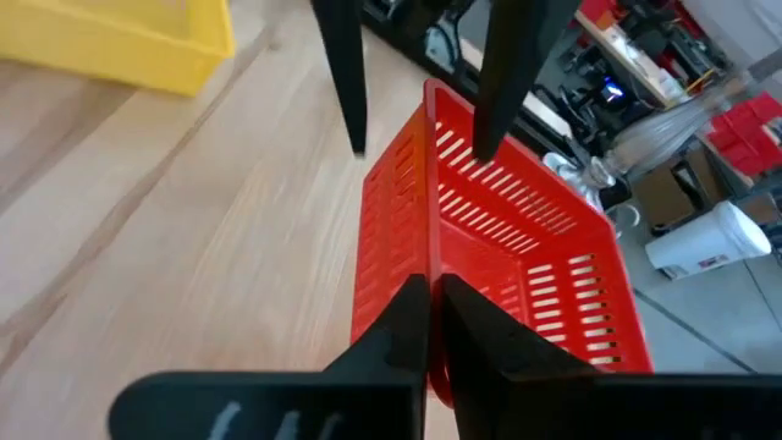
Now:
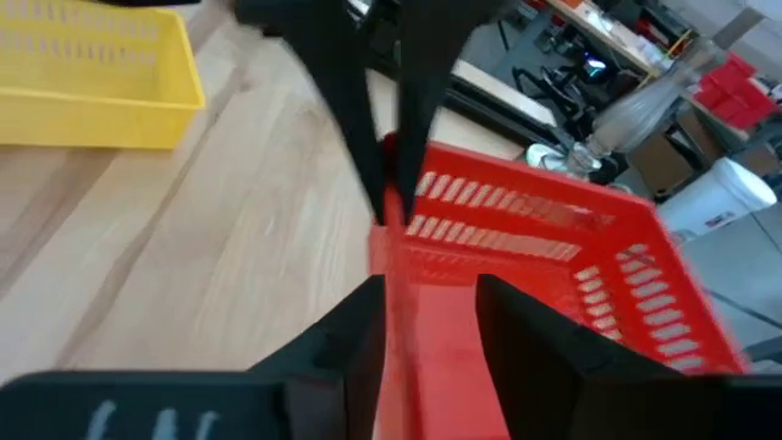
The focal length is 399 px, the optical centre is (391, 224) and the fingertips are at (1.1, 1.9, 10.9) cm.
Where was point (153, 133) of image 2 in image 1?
[175, 75]
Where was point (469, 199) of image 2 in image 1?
[478, 176]
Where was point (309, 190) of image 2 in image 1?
[325, 160]
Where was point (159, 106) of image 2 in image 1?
[184, 45]
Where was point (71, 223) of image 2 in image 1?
[80, 151]
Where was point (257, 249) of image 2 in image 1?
[265, 209]
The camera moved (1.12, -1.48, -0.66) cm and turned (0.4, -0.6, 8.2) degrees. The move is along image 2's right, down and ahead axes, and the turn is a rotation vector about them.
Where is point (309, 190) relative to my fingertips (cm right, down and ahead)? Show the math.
Match in image 1: (325, 160)
Lens distortion: small
Without the rotation = (325, 160) rotated by (-0.4, 0.6, -8.2) degrees = (321, 173)
Disparity in y = 173 - 190 = -17 px
Pixels from centre = 173 - 224 = -51 px
Depth = (focal length * move down - pixels from centre * move ahead) / disparity = (399 * (-1.48) - (-51) * (-0.66)) / (-17) = (-590.52 - 33.66) / (-17) = -624.18 / (-17) = 36.7 cm
Right of the camera = (x - centre x) * depth / focal length = (309 - 391) * 36.7 / 399 = -7.5 cm
Down from the camera = (y - centre y) * depth / focal length = (190 - 224) * 36.7 / 399 = -3.1 cm
Offset = (right, down, depth) - fingertips = (-7.5, -3.1, 36.7) - (1.1, 1.9, 10.9) = (-8.6, -5.0, 25.8) cm
Between the fingers? no
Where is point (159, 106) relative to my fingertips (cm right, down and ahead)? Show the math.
Match in image 1: (184, 45)
Lens distortion: small
Without the rotation = (184, 45) rotated by (-0.4, 0.6, -8.2) degrees = (167, 80)
Disparity in y = 80 - 106 = -26 px
Pixels from centre = 80 - 224 = -144 px
Depth = (focal length * move down - pixels from centre * move ahead) / disparity = (399 * (-1.48) - (-144) * (-0.66)) / (-26) = (-590.52 - 95.04) / (-26) = -685.56 / (-26) = 26.4 cm
Right of the camera ≈ -15.5 cm
Down from the camera ≈ -7.9 cm
Offset = (right, down, depth) - fingertips = (-15.5, -7.9, 26.4) - (1.1, 1.9, 10.9) = (-16.6, -9.8, 15.5) cm
Between the fingers? no
